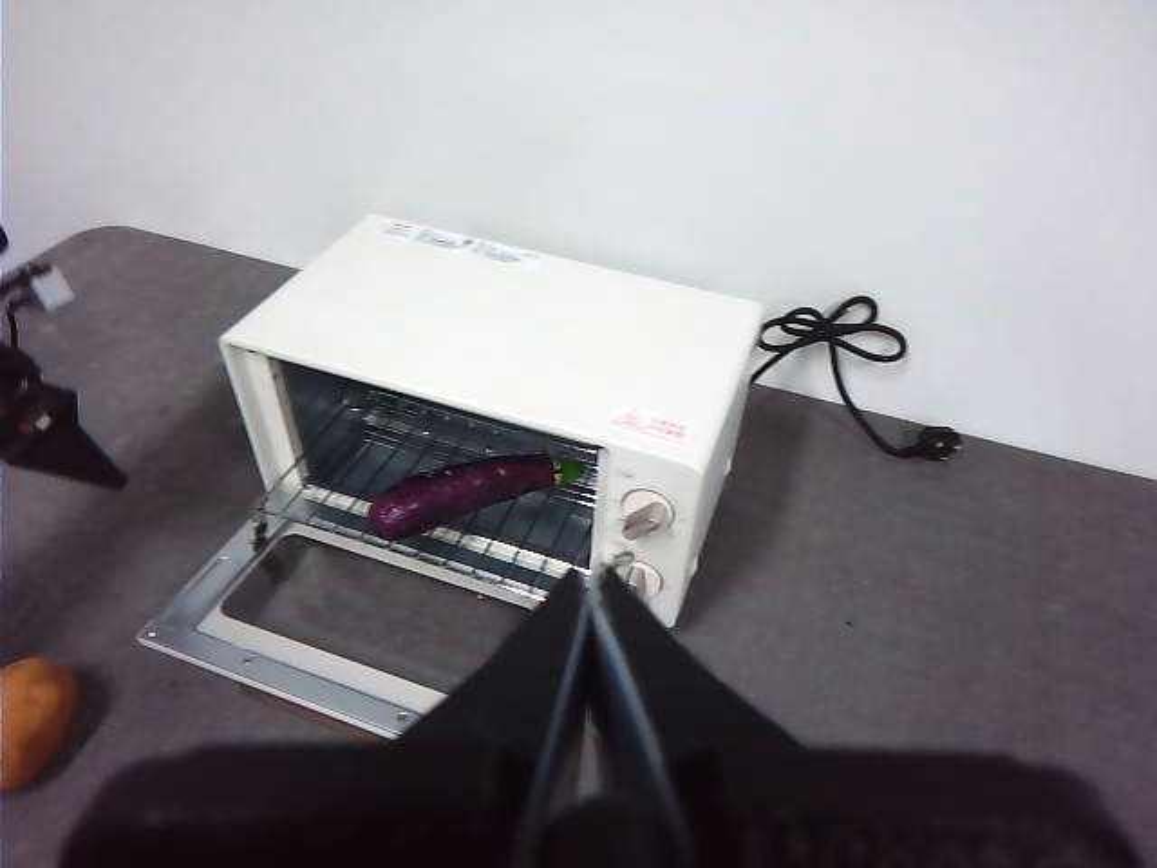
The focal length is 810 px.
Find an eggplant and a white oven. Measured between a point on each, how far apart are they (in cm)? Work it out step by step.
Eggplant: at (423, 501), depth ~ 59.4 cm
White oven: at (423, 348), depth ~ 59.2 cm
Offset in the image plane ~ 11.2 cm
Depth offset = 59.4 - 59.2 = 0.2 cm
Total distance = sqrt(offset in the image plane**2 + depth offset**2) = sqrt(11.2**2 + 0.2**2) = 11.2 cm
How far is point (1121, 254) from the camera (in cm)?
71.1
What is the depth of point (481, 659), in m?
0.633
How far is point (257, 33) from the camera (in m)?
0.856
